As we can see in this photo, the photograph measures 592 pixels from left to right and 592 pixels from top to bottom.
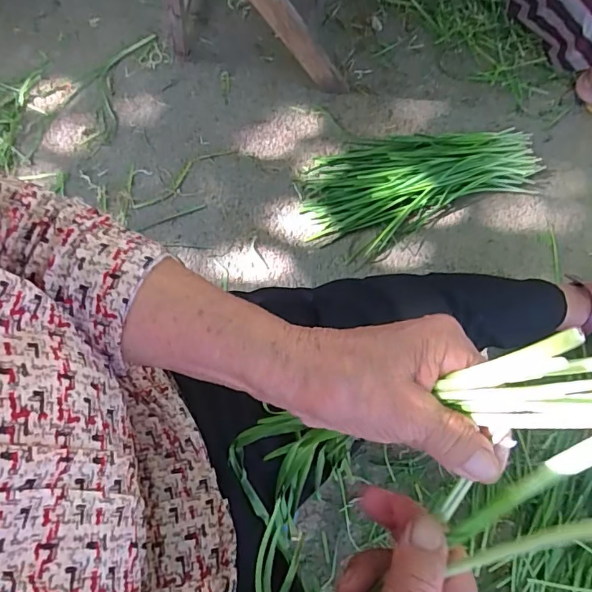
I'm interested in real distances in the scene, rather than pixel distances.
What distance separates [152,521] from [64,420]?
8.9 cm

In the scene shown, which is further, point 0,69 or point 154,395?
point 0,69

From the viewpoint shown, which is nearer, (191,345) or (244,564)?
(191,345)

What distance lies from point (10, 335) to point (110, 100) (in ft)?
2.837

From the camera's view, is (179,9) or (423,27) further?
(423,27)

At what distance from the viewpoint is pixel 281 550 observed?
14.44 inches

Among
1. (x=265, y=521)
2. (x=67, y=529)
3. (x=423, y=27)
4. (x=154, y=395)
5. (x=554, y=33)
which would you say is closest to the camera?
(x=67, y=529)

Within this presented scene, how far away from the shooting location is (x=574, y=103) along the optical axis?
3.057 ft

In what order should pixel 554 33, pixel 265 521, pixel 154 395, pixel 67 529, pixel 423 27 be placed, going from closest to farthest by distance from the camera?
1. pixel 67 529
2. pixel 154 395
3. pixel 265 521
4. pixel 554 33
5. pixel 423 27

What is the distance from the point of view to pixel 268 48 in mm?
994

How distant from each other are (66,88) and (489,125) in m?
0.823

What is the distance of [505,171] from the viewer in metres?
0.856

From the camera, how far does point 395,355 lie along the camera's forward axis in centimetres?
22.7

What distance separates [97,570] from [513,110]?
39.60 inches

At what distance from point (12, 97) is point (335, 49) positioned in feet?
2.102

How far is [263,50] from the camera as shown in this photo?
99.1 cm

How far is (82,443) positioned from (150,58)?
0.964m

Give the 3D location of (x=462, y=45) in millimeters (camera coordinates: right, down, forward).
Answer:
(338, -506, 983)

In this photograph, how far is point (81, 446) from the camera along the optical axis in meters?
0.224

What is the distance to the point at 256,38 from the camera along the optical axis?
1012 mm

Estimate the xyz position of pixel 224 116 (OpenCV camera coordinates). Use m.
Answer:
(-0.137, -0.345, 0.947)

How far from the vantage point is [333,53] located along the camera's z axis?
0.986 m

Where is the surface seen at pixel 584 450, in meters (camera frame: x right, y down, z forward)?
(0.129, 0.069, 0.211)
